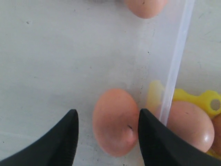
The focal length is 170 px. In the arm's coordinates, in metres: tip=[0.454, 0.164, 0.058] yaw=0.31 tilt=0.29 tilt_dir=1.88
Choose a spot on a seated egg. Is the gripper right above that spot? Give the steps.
Seated egg: pixel (190, 124)
Where the gripper would land: (108, 112)
Offset right in the image ~ 0.056 m
Offset up in the image ~ 0.000 m
Image right, in the arm's axes = (cos(yaw), sin(yaw)) = (cos(0.31), sin(0.31)) = (0.952, 0.305)
Image up, in the arm's axes = (-sin(yaw), cos(yaw)) = (-0.305, 0.952)
Move = offset right * image right + offset up * image up = 0.056 * (0.952, 0.305) + 0.000 * (-0.305, 0.952) = (0.053, 0.017) m
New position = tip + move = (0.454, 0.164) + (0.053, 0.017) = (0.507, 0.181) m
Length of the move = sqrt(0.053**2 + 0.017**2) = 0.056 m
Lined up (within 0.02 m)? 0.056 >= 0.02, so no
